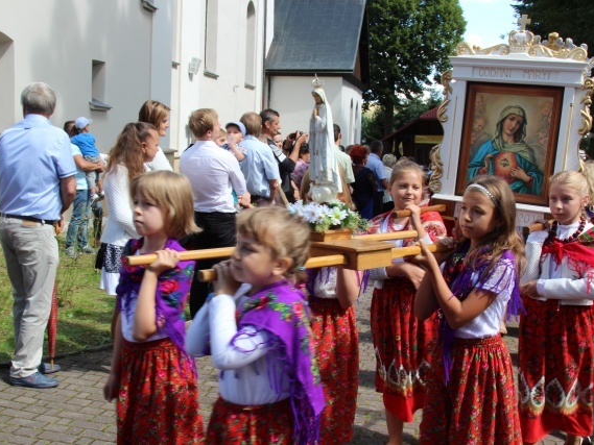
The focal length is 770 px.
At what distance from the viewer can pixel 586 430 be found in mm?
4768

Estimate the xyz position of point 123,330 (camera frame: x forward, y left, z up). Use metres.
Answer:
(3.52, 0.79, -0.49)

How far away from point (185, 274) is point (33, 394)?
2.67 meters

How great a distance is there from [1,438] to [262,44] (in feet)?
95.7

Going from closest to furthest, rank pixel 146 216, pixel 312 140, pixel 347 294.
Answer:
pixel 146 216 → pixel 347 294 → pixel 312 140

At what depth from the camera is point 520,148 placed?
595 cm

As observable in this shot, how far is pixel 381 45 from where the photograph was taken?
5071 centimetres

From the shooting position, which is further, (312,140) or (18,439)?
(312,140)

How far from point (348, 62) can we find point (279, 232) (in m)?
33.5

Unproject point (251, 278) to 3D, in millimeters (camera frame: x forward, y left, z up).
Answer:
(2779, 165, -202)

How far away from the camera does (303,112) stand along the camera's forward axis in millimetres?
34101

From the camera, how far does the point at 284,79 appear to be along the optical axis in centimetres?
3390

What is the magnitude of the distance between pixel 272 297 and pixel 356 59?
120 ft

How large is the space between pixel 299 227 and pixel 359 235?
1590 millimetres

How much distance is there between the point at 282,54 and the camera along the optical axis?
3446 cm

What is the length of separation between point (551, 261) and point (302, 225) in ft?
7.53

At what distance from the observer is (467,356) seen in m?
3.80

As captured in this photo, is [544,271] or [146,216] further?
[544,271]

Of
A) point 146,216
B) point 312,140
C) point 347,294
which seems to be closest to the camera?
point 146,216

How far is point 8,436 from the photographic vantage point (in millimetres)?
4714

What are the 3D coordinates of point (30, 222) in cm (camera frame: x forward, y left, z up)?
(536, 185, 0)

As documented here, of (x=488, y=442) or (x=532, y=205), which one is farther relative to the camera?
(x=532, y=205)

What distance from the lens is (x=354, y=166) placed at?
11842mm
